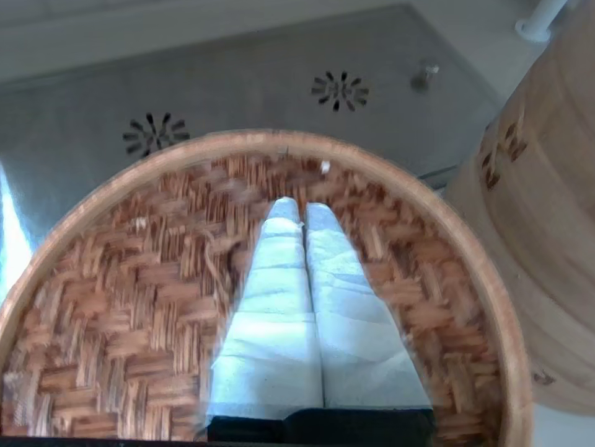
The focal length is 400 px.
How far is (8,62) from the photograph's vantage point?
50.1 centimetres

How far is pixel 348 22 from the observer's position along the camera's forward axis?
59.2 cm

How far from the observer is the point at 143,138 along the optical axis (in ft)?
1.53

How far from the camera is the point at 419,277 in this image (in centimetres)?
21.4

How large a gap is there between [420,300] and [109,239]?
0.18 meters

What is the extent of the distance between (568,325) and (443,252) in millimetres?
136

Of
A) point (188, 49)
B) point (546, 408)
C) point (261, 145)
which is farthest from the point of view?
point (188, 49)

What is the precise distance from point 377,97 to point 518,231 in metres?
0.30

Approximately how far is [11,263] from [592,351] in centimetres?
50.7

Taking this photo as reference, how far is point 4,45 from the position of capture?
1.638 feet

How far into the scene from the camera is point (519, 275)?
0.30 metres

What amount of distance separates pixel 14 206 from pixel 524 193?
47.9 cm

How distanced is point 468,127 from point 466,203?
0.728 ft

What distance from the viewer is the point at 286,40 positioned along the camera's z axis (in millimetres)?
561

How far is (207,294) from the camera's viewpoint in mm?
216

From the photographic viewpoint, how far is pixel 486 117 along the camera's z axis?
1.753 feet

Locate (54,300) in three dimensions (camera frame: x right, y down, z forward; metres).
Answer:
(-0.138, 0.044, 0.216)

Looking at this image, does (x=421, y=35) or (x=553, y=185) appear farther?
(x=421, y=35)

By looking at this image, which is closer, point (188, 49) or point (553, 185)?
point (553, 185)

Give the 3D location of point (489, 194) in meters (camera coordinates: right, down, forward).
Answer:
(0.142, -0.021, 0.310)

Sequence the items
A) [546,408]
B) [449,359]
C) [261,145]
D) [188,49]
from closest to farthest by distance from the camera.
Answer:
[449,359]
[261,145]
[546,408]
[188,49]

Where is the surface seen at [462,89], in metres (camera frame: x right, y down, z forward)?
(0.217, -0.178, 0.553)

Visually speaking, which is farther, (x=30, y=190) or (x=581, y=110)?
(x=30, y=190)
